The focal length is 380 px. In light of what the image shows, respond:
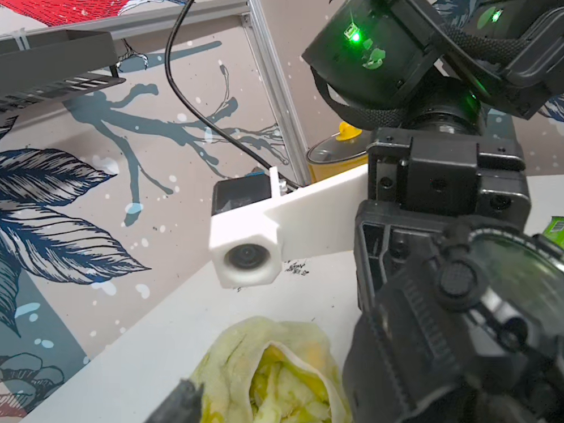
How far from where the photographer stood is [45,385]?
0.616m

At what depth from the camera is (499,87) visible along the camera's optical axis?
19.3 cm

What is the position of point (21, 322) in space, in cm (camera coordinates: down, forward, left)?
(13.9, 59.9, 35.3)

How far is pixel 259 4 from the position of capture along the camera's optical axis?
842 millimetres

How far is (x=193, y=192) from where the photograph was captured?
2.609 ft

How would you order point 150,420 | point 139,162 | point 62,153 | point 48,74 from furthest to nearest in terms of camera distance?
point 139,162, point 62,153, point 48,74, point 150,420

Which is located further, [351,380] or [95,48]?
[95,48]

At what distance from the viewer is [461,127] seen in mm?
193

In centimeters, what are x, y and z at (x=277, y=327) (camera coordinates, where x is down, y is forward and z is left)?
(11.6, 43.4, 0.1)

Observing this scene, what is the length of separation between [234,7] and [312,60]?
0.689m

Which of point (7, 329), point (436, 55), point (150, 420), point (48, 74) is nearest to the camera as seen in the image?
point (150, 420)

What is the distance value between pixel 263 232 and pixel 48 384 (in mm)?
578

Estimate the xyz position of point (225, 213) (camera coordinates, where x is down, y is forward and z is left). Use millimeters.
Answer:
(0, 191, 26)

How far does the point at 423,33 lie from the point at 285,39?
2.346 feet

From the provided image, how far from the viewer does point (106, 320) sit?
0.677 meters

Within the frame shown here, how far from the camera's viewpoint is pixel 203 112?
0.810 m

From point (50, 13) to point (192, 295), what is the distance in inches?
18.32

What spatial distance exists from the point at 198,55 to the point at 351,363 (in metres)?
0.785

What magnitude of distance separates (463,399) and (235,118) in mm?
822

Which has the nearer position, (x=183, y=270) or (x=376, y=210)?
(x=376, y=210)

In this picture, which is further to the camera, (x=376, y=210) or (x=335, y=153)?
(x=335, y=153)

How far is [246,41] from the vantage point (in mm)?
878

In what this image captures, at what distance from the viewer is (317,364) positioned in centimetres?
38.7
